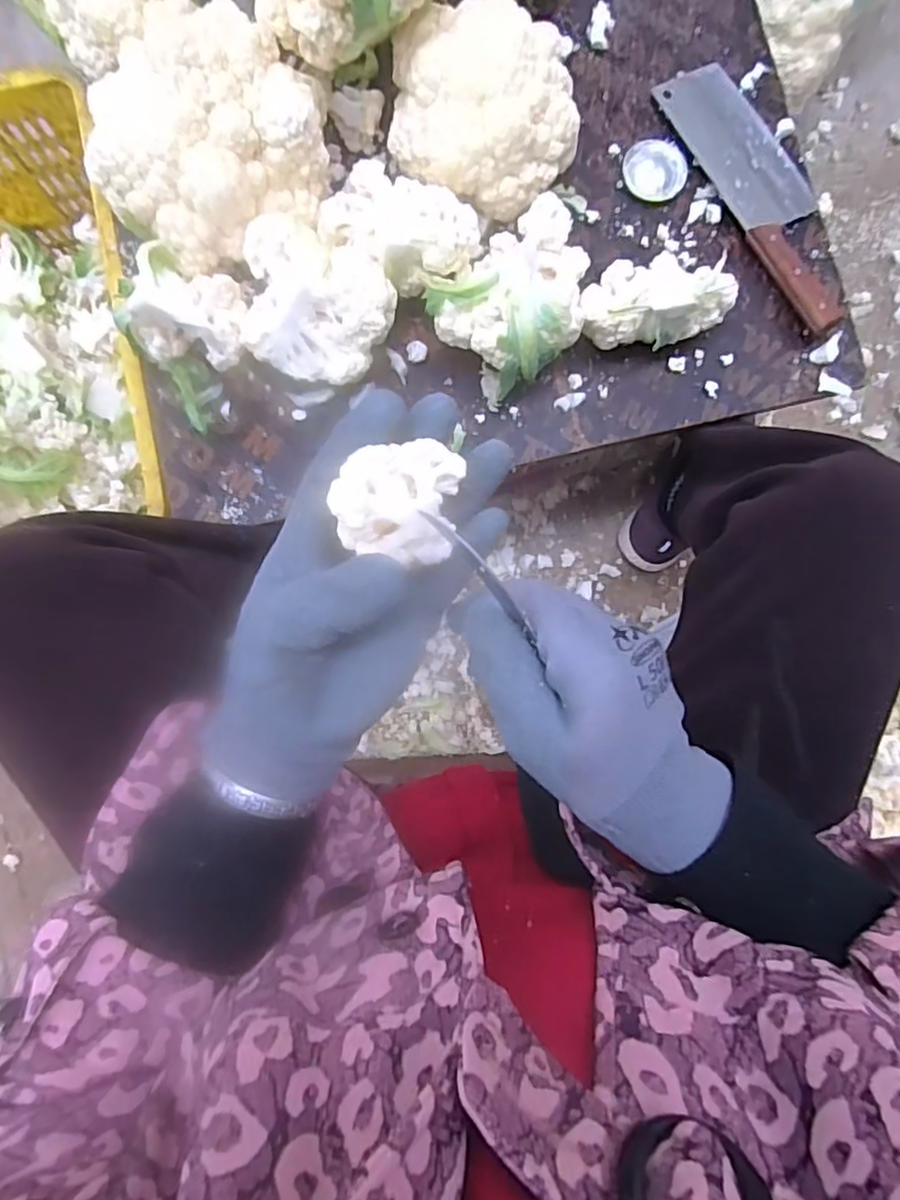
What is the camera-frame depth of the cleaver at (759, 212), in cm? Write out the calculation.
Opposite edges: (684, 72), (845, 315)
True size parallel to the image plane ≈ 29.6 cm
Size in the image = sqrt((845 - 684)^2 + (315 - 72)^2) = 291 px
Focal length ≈ 650 px
Depth = focal length * true size / size in the image = 650 * 29.6 / 291 = 66.1 cm
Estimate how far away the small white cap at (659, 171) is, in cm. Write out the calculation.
Opposite edges: (621, 171), (688, 171)
True size parallel to the image plane ≈ 6.9 cm
Size in the image = 688 - 621 = 67 px
Depth = focal length * true size / size in the image = 650 * 6.9 / 67 = 66.9 cm
